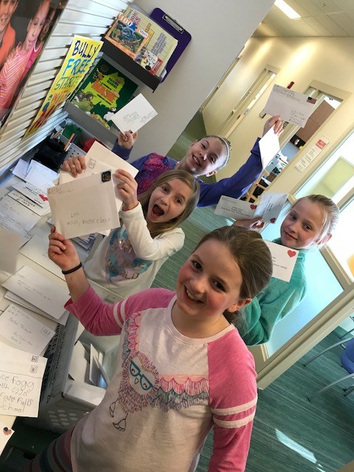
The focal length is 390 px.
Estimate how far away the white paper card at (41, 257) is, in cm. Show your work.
Endpoints: (20, 250), (63, 278)
Actual size ≈ 22.8 cm
Size in the image = √((63 − 20)² + (278 − 250)²) = 51 px
Distance from the camera = focal length × actual size ÷ size in the image = 390 × 22.8 ÷ 51 = 174.4 cm
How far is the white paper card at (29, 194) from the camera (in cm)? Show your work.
Endpoints: (14, 184), (48, 206)
Actual size ≈ 22.4 cm
Size in the image = √((48 − 14)² + (206 − 184)²) = 40 px
Distance from the camera = focal length × actual size ÷ size in the image = 390 × 22.4 ÷ 40 = 218.4 cm
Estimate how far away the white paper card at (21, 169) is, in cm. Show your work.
Endpoints: (24, 160), (17, 177)
Actual size ≈ 10.5 cm
Size in the image = √((24 − 17)² + (177 − 160)²) = 18 px
Distance from the camera = focal length × actual size ÷ size in the image = 390 × 10.5 ÷ 18 = 227.5 cm
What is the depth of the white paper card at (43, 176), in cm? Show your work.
Endpoints: (27, 170), (54, 185)
Actual size ≈ 18.5 cm
Size in the image = √((54 − 27)² + (185 − 170)²) = 31 px
Distance from the camera = focal length × actual size ÷ size in the image = 390 × 18.5 ÷ 31 = 232.7 cm
